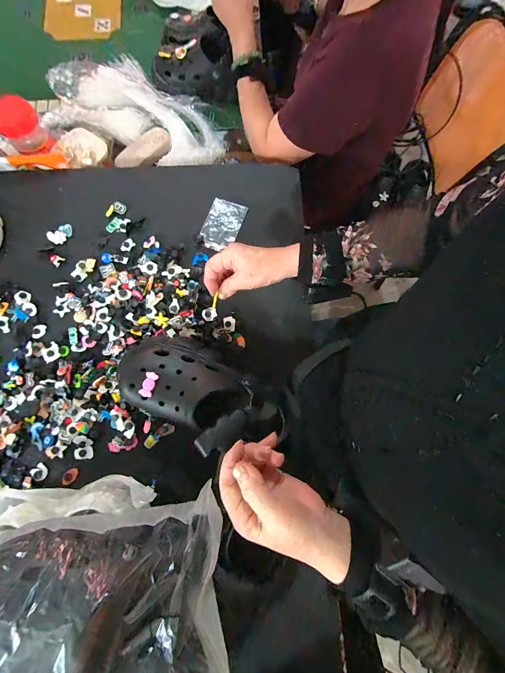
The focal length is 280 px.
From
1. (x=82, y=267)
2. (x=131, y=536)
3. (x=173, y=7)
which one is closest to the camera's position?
(x=131, y=536)

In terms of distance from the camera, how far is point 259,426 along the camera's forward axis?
1.317ft

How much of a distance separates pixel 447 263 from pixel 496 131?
69.17 inches

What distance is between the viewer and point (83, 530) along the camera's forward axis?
315mm

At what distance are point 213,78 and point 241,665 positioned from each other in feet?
3.720

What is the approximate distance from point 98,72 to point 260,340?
880mm

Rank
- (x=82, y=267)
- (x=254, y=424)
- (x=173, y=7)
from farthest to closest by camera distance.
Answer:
(x=173, y=7)
(x=82, y=267)
(x=254, y=424)

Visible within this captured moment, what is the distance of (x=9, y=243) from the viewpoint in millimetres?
546

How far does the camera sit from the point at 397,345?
38.4 centimetres

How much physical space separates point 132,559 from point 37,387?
343mm

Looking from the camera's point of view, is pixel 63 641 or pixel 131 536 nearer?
pixel 63 641

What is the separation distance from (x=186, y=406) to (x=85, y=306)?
0.957 feet

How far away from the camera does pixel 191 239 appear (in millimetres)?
557

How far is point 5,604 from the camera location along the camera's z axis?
0.256m

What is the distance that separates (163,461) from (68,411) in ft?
0.596

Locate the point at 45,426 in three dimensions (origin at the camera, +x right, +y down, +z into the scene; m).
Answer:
(-0.350, 0.152, 0.472)

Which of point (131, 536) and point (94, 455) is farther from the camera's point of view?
point (94, 455)

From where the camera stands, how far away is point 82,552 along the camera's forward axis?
0.293 metres

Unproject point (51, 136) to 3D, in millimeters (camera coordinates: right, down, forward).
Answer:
(-473, -471, 656)

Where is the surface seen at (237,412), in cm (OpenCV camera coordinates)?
(-2.2, 11.0, 40.3)

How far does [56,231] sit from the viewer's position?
1.817 feet

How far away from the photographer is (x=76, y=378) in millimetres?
484

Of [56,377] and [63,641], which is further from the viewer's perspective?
[56,377]
